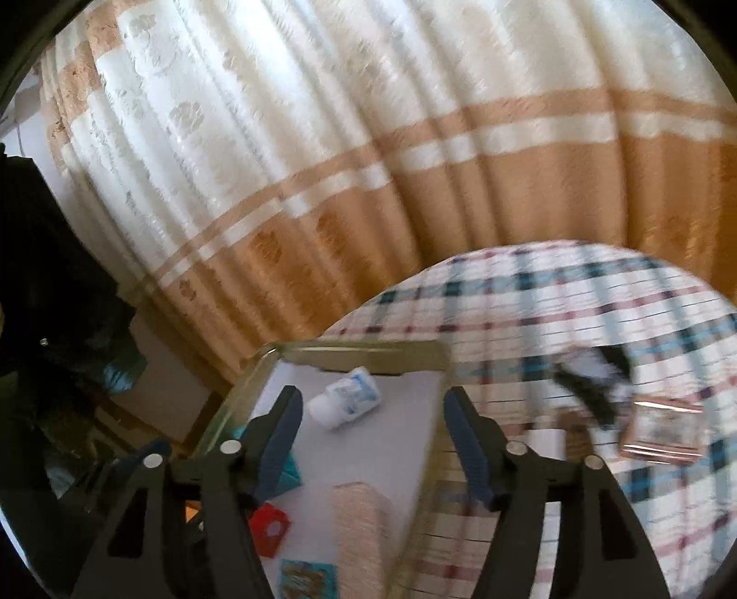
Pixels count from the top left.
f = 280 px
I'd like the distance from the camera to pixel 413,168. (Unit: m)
0.345
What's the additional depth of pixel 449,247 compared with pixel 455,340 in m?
0.147
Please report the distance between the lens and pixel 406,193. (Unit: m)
0.385
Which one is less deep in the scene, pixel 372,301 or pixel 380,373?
pixel 380,373
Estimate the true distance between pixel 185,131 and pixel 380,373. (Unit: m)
0.562
